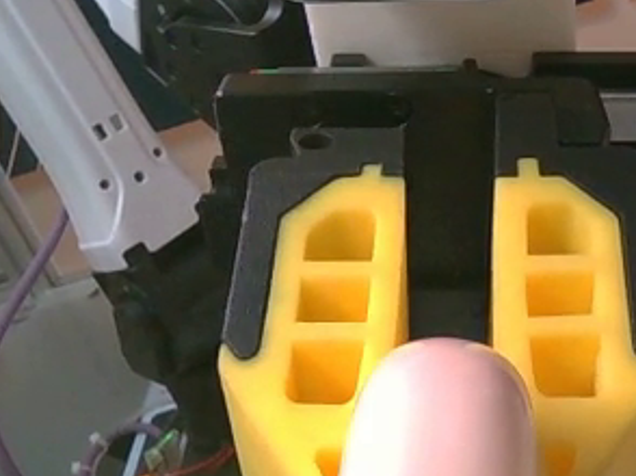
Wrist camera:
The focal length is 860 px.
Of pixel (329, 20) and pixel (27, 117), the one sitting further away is pixel (27, 117).
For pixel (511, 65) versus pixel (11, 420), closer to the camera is pixel (511, 65).
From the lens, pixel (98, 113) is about 45 cm away.
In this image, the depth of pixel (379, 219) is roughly 13 cm.
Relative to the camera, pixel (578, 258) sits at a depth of 13 cm.
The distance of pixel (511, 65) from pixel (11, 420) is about 60 cm.
